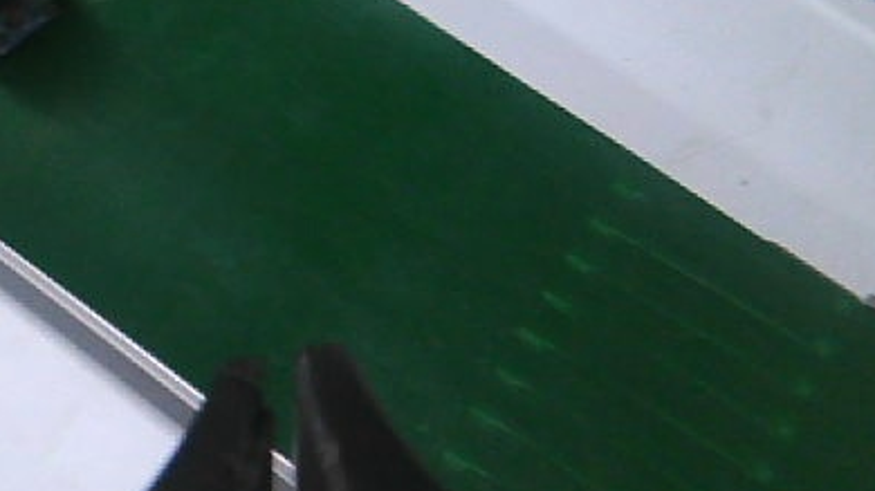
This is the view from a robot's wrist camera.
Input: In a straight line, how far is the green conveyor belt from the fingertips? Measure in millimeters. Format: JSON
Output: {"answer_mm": 233}
